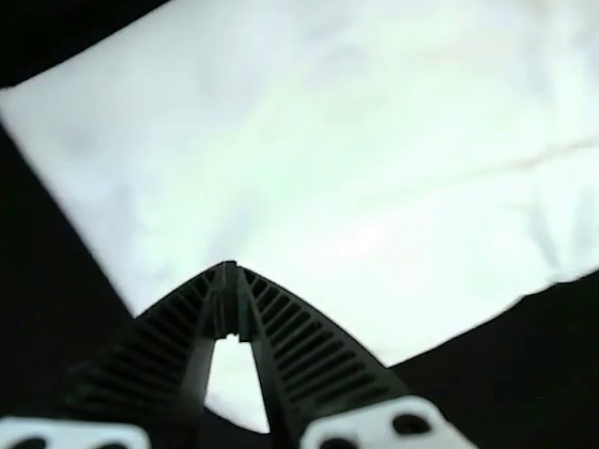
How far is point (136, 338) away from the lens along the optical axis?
0.097 m

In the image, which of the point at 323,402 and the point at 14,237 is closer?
the point at 323,402

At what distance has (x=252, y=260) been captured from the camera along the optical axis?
0.208 m

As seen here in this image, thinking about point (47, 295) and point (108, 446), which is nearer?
point (108, 446)

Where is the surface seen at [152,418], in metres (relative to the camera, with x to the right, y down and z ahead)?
(-0.025, 0.032, 0.081)

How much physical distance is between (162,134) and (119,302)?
2.96 inches

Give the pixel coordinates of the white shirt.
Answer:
[353, 142]

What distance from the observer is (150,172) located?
0.186 metres

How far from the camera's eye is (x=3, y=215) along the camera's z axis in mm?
187

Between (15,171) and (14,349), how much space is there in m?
0.081

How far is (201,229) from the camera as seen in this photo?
0.198 meters

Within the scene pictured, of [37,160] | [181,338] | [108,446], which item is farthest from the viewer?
[37,160]

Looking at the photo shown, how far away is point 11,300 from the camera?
0.657 ft

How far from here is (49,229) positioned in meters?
0.191

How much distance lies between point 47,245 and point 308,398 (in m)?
0.149

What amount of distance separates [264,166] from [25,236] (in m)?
0.100

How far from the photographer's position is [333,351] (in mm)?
100

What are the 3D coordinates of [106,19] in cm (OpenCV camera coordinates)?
(-6.6, -7.1, 16.4)
